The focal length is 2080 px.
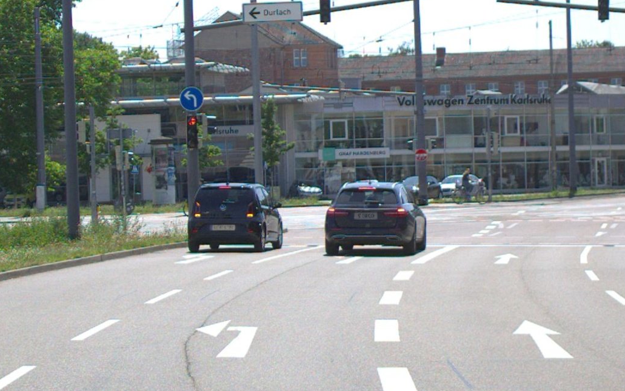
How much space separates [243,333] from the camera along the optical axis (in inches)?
853

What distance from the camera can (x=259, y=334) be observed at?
21.2 m

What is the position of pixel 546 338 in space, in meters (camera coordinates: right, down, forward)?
(2.35, 1.43, 21.00)

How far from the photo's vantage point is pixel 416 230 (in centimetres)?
4169

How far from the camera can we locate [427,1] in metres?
51.7

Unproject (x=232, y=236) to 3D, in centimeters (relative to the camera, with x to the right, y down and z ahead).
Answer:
(-169, 87, 4381)

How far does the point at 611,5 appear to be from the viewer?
51676 mm

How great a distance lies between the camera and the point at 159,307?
25.8m

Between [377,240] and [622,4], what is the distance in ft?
41.2

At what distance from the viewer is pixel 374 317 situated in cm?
2407

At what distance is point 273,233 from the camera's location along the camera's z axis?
4391 centimetres

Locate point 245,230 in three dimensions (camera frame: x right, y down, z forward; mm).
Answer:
(-1412, 739, 43597)

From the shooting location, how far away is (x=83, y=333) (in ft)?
70.0
